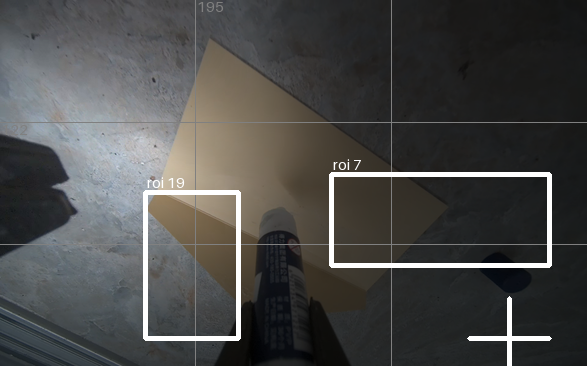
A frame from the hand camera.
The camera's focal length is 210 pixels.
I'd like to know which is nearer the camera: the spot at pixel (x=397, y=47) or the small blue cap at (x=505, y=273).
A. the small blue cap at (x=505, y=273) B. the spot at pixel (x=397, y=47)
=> B.
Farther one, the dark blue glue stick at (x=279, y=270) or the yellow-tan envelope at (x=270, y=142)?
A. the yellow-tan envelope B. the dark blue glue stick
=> A.
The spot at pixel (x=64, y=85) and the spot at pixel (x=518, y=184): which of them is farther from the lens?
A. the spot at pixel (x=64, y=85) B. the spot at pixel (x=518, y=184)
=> B.
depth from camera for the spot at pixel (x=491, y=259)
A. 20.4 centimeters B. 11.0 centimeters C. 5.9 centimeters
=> A.
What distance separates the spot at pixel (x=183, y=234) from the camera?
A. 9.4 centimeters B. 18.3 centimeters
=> B.
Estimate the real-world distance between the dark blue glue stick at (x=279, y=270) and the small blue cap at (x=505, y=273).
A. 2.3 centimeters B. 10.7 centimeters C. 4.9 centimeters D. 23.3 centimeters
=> D.
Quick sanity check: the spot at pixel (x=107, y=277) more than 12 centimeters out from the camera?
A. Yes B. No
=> A.
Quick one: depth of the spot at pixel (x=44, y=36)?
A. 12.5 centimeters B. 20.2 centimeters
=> A.
